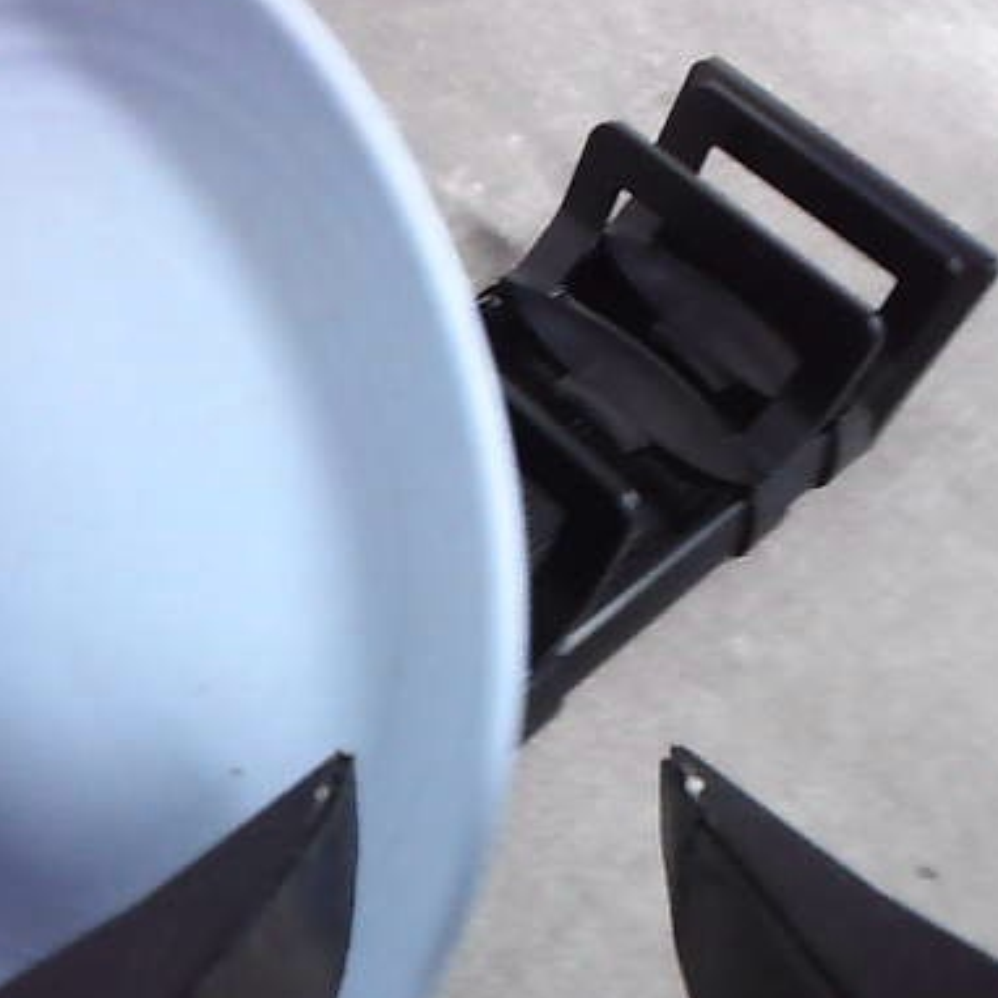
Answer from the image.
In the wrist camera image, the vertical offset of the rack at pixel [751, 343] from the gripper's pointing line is 0.4 centimetres up.
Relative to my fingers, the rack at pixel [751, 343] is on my right.
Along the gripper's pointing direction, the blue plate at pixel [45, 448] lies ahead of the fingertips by 7.2 centimetres.
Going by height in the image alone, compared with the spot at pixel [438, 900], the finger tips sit higher.
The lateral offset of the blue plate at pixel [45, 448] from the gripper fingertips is 7.5 centimetres left.
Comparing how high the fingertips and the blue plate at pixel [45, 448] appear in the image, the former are lower.
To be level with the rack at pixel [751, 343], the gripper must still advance 25.3 centimetres.
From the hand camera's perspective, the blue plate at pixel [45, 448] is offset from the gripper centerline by 2.0 centimetres up.
